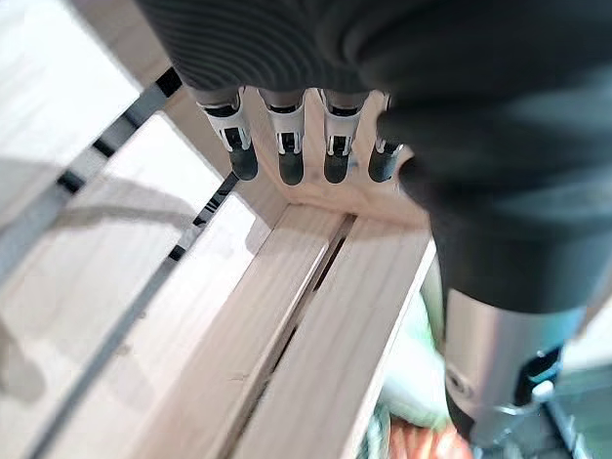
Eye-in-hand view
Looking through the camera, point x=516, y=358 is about 2.7 inches away.
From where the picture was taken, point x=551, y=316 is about 2.4 inches away.
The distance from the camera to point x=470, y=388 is 3.1 inches.
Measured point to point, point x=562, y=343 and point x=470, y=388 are 1.0 inches apart.
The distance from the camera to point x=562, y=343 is 2.6 inches.
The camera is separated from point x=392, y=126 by 2.4 inches.
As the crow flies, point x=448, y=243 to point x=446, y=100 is 1.1 inches.
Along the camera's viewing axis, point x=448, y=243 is 2.5 inches out.
